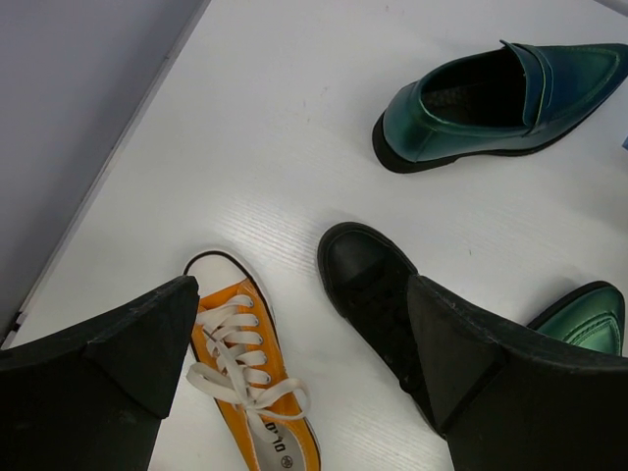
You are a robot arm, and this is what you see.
Trimming the picture strip by strip from its bottom, does the black shoe at (365, 270) survive longer than the dark green leather-look loafer at (508, 100)?
a. yes
b. no
b
Moving the black shoe at (365, 270) only sideways to close the gap with the orange sneaker at (238, 370), does it go left or right?
a. left
b. right
a
Going sideways from the left border of the picture to the dark green leather-look loafer at (508, 100), would the path cross the orange sneaker at (238, 370)'s horizontal position?
a. no
b. yes
b
If the dark green leather-look loafer at (508, 100) is dragged toward the black shoe at (365, 270), which side of the dark green leather-look loafer at (508, 100) trails, right or left?
a. right
b. left
a
